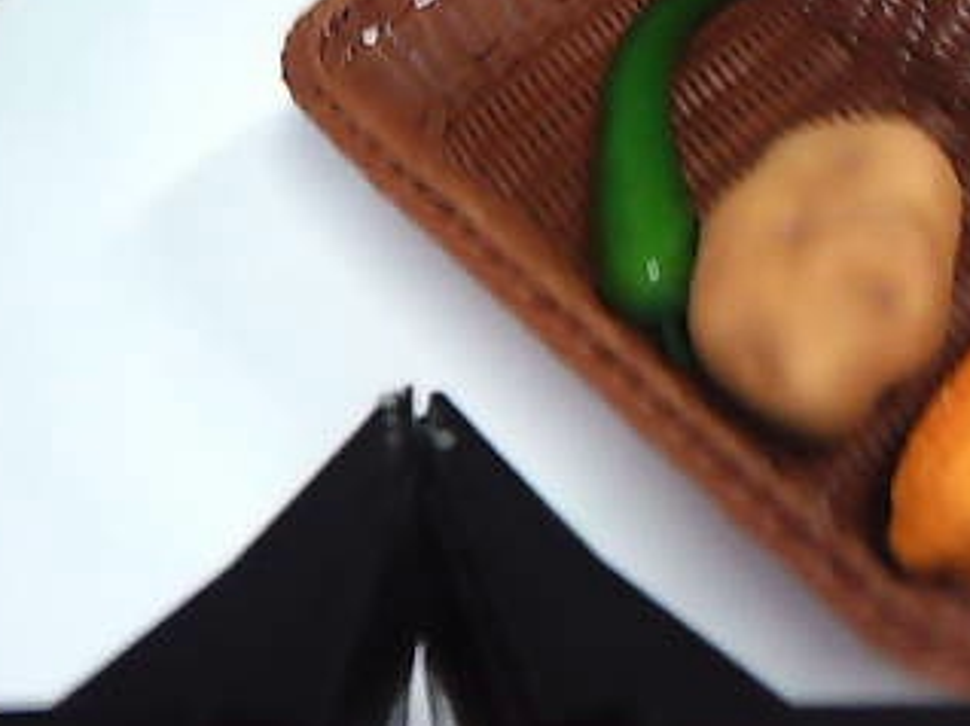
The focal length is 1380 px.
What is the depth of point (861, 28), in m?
0.462
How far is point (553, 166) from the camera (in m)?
0.458
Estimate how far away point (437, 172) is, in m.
0.395
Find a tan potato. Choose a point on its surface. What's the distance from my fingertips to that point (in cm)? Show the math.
Where the fingertips would meet: pixel (416, 440), depth ≈ 13.3 cm
Tan potato: pixel (825, 273), depth ≈ 34.7 cm
Ahead = object depth - fingertip depth = 34.7 - 13.3 = 21.4 cm
Right of the fingertips ≈ 10.2 cm
Down from the fingertips ≈ 0.1 cm
Total distance = √(ahead² + right² + down²) = √(21.4² + 10.2² + 0.1²) = 23.7 cm
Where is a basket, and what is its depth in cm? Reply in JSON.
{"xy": [449, 68], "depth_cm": 47.7}
